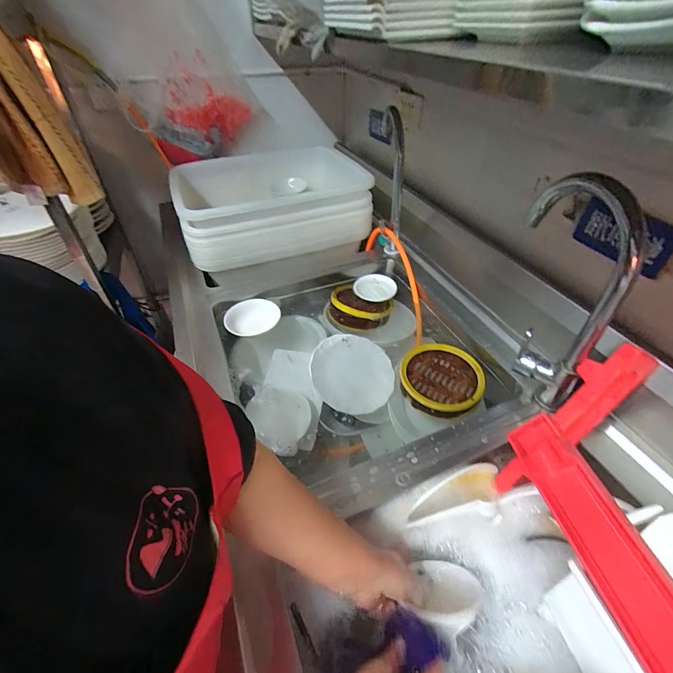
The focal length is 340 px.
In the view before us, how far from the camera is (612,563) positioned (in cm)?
39.7

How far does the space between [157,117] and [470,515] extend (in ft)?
4.33

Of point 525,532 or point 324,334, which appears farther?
point 324,334

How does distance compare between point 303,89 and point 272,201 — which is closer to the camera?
point 272,201

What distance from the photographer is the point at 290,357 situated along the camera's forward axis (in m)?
0.76

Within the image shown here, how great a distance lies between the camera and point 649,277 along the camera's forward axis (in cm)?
50.5

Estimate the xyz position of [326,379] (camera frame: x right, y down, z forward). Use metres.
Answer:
(-0.020, 0.091, 0.708)

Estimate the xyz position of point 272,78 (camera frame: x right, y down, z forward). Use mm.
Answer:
(-212, -859, 1131)

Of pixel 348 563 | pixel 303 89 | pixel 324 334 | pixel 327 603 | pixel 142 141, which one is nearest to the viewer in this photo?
pixel 348 563

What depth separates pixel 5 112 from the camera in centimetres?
58.7

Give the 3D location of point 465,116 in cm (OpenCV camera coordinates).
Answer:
(32.7, -56.0, 86.3)

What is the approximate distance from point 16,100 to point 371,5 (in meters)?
0.62

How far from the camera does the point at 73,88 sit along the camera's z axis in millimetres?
966

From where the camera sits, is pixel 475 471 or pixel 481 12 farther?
pixel 475 471

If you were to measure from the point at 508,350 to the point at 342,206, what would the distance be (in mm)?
561

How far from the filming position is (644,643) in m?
0.36

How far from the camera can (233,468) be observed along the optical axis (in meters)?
0.30

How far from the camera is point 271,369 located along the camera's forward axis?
2.403ft

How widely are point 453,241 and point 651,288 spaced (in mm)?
531

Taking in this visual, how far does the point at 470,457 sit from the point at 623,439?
285 mm

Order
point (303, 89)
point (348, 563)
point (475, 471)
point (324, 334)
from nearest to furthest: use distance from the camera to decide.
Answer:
1. point (348, 563)
2. point (475, 471)
3. point (324, 334)
4. point (303, 89)

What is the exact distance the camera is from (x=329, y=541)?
385 mm

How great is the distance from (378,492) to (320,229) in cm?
69.5
